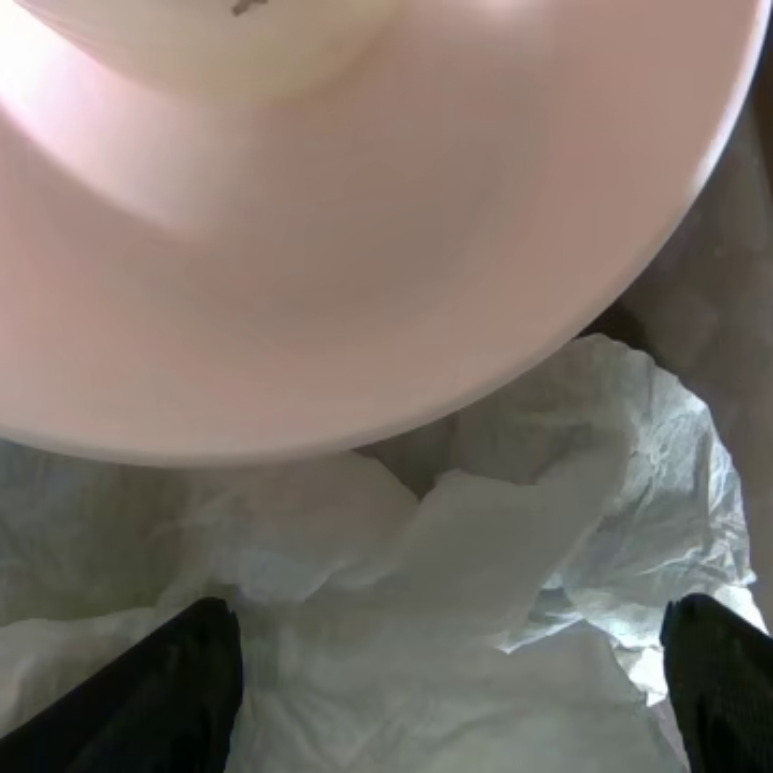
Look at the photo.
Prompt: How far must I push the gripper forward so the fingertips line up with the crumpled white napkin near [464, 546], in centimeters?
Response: 0.9 cm

